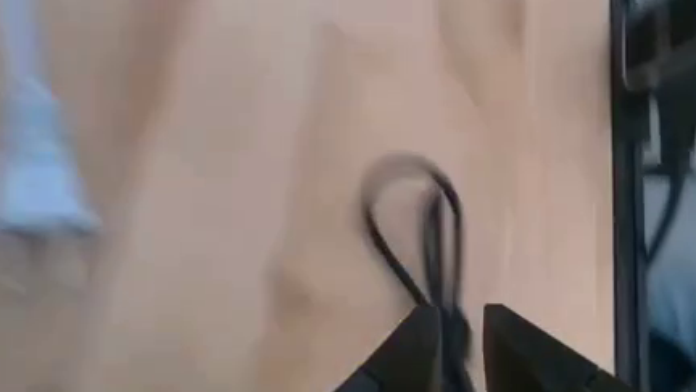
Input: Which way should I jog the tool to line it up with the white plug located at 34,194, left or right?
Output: With respect to the fingers, the white plug located at 34,194 is located on the left.
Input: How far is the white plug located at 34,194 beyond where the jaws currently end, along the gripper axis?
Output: The white plug located at 34,194 lies ahead of the gripper tips, along the gripper axis, by 3.4 centimetres.
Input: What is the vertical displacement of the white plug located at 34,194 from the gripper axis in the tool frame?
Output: The up/down offset of the white plug located at 34,194 from the tool axis, in the gripper's own frame, is 2.1 centimetres up.
